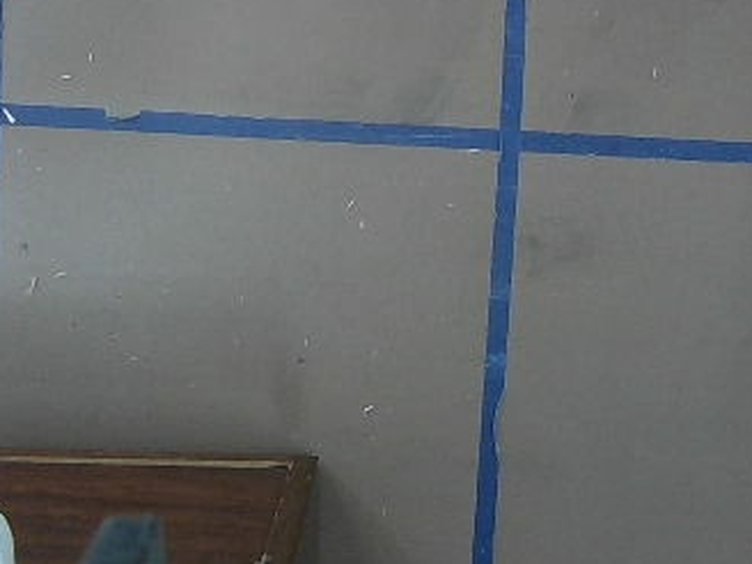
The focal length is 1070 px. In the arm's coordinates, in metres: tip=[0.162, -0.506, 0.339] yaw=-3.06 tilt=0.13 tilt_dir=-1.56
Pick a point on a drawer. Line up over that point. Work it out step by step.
Drawer: at (218, 542)
Going straight down, the gripper lands at: (428, 295)
Offset right in the picture: about -0.085 m
Offset up in the picture: about -0.084 m
Picture right, in the arm's axes = (cos(yaw), sin(yaw)) = (cos(-3.06), sin(-3.06)) = (-0.997, -0.082)
Picture up, in the arm's axes = (-sin(yaw), cos(yaw)) = (0.082, -0.997)
Move = offset right * picture right + offset up * picture up = -0.085 * (-0.997, -0.082) + (-0.084) * (0.082, -0.997) = (0.078, 0.091) m
Goal = tip + move = (0.162, -0.506) + (0.078, 0.091) = (0.240, -0.415) m
Distance to move = sqrt(0.078^2 + 0.091^2) = 0.120 m
Already lined up (within 0.02 m)? 0.120 >= 0.02, so no
